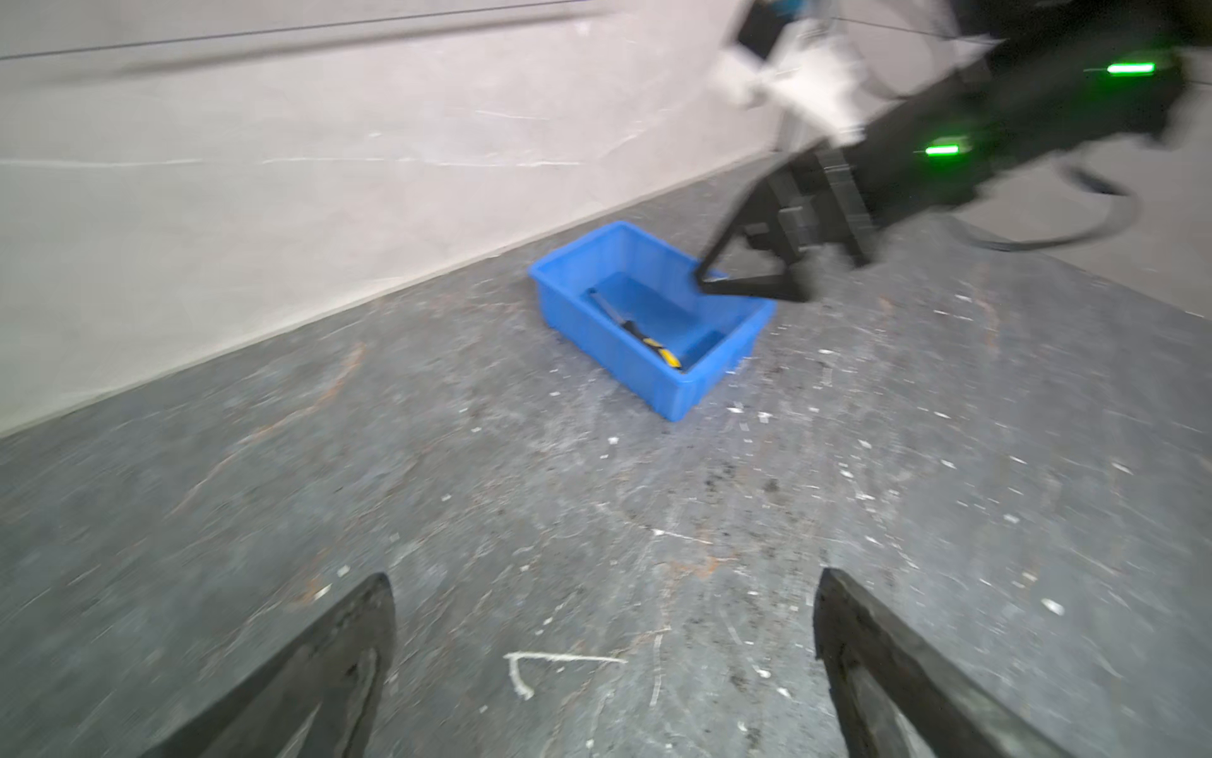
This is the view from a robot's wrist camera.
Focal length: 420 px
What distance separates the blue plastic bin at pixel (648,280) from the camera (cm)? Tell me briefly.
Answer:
The blue plastic bin at pixel (648,280) is at a depth of 49.3 cm.
